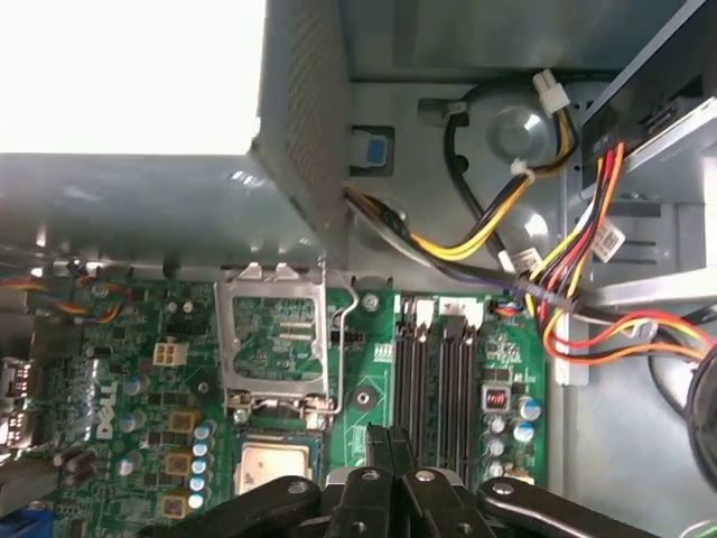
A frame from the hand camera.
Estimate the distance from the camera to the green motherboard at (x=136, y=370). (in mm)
209 mm.
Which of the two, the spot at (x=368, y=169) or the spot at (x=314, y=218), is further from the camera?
The spot at (x=368, y=169).
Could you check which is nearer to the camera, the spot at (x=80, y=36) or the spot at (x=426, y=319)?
The spot at (x=80, y=36).
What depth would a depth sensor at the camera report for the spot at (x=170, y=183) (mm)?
85 mm.
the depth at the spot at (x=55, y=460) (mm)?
195 mm.
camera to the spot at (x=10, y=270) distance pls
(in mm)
194 mm.
